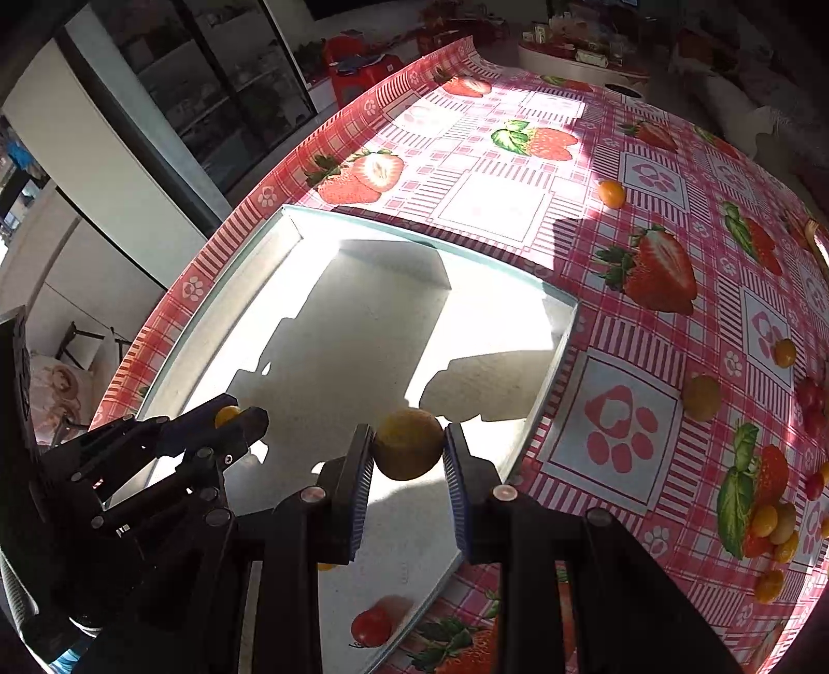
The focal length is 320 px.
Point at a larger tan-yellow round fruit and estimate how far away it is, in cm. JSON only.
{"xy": [408, 443], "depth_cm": 10.9}
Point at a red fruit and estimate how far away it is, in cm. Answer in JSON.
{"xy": [370, 626], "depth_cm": 10.7}
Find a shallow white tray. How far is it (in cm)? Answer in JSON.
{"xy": [290, 228], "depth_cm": 21.8}
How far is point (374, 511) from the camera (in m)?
0.142
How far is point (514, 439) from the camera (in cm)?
14.3
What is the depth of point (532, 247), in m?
0.189
